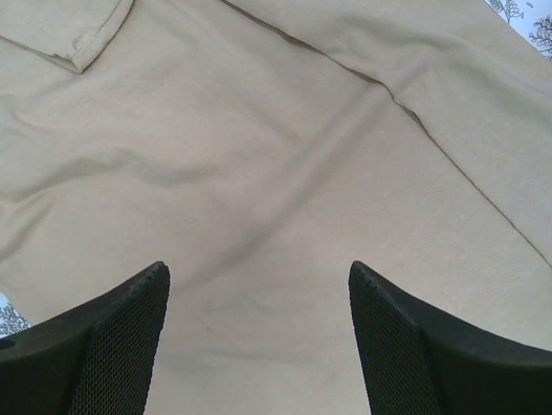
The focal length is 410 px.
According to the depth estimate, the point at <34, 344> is 7.3cm from the camera.
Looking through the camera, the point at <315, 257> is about 26.8cm away.
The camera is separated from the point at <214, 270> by 26.6cm.
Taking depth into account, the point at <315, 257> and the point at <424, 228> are 7.3cm apart.
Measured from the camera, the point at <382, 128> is 27.0cm away.
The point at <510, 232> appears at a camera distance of 27.2cm.
